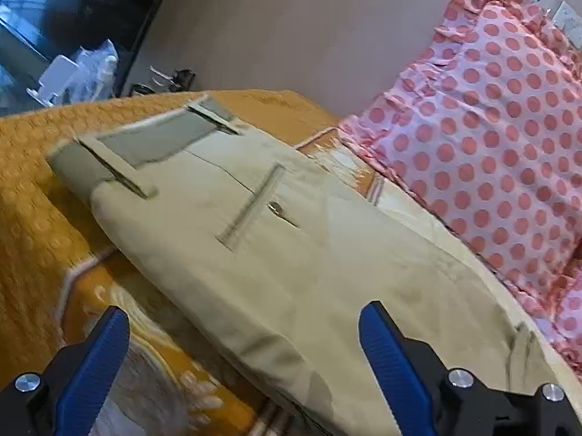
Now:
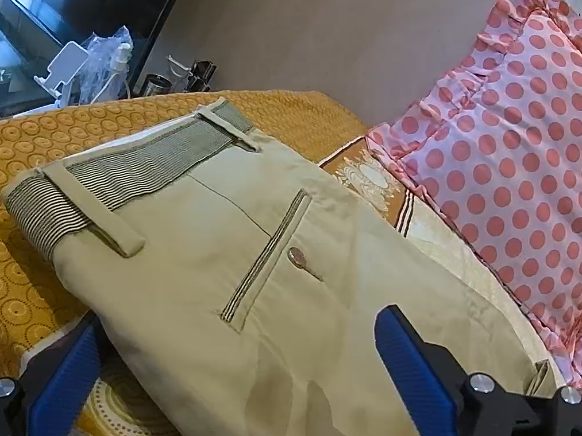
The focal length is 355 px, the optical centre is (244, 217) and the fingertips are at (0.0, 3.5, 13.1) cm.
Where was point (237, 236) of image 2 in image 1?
[227, 191]
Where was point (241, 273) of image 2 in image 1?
[232, 215]
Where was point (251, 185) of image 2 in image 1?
[235, 157]
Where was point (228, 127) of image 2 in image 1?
[214, 116]
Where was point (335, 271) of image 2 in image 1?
[309, 221]
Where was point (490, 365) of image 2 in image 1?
[462, 310]
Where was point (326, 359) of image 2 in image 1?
[305, 279]
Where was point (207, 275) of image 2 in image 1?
[206, 214]
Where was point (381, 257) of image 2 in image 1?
[349, 214]
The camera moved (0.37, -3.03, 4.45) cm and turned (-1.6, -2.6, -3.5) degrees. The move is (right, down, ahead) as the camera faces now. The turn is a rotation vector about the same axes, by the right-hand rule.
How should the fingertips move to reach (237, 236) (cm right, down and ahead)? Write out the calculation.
Match in image 1: (227, 191)
Lens distortion: small
Corrected for the turn = (227, 191) rotated by (1.6, 2.6, 3.5) degrees = (245, 181)
Shift in y = 181 - 236 = -55 px
Pixels from centre = 181 - 217 = -36 px
Depth = (focal length × move down - pixels from centre × move ahead) / shift = (355 × (-3.03) - (-36) × 4.45) / (-55) = (-1075.65 - (-160.2)) / (-55) = -915.45 / (-55) = 16.6 cm
Right of the camera = (x - centre x) × depth / focal length = (237 - 244) × 16.6 / 355 = -0.3 cm
Down from the camera = (y - centre y) × depth / focal length = (236 - 217) × 16.6 / 355 = 0.9 cm
Offset = (right, down, depth) - fingertips = (-0.3, 0.9, 16.6) - (0.0, 3.5, 13.1) = (-0.3, -2.6, 3.5) cm
Between the fingers? no
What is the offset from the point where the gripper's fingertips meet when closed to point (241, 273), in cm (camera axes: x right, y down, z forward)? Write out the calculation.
Match in image 1: (232, 215)
Lens distortion: small
Corrected for the turn = (232, 215) rotated by (1.6, 2.6, 3.5) degrees = (249, 205)
Shift in y = 205 - 273 = -68 px
Pixels from centre = 205 - 217 = -12 px
Depth = (focal length × move down - pixels from centre × move ahead) / shift = (355 × (-3.03) - (-12) × 4.45) / (-68) = (-1075.65 - (-53.4)) / (-68) = -1022.25 / (-68) = 15.0 cm
Right of the camera = (x - centre x) × depth / focal length = (241 - 244) × 15.0 / 355 = -0.1 cm
Down from the camera = (y - centre y) × depth / focal length = (273 - 217) × 15.0 / 355 = 2.4 cm
Offset = (right, down, depth) - fingertips = (-0.1, 2.4, 15.0) - (0.0, 3.5, 13.1) = (-0.1, -1.1, 1.9) cm
Between the fingers? no
